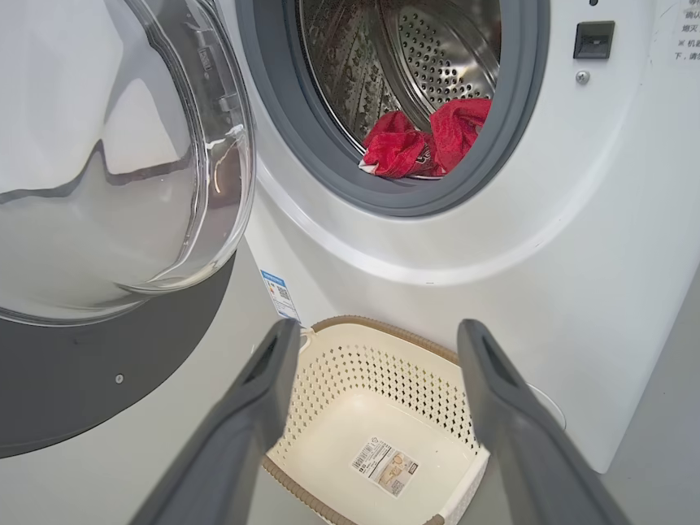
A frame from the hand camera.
(1) please estimate depth for point (436,279)
[1] 24.3cm [2] 46.6cm [3] 6.6cm [4] 12.7cm
Solution: [2] 46.6cm
(2) which one is more distant point (410,212) or point (5,523)
[1] point (5,523) [2] point (410,212)
Solution: [1] point (5,523)
(3) Of point (283,125) and point (271,271), which one is farther from the camera?
[1] point (283,125) [2] point (271,271)
Solution: [2] point (271,271)
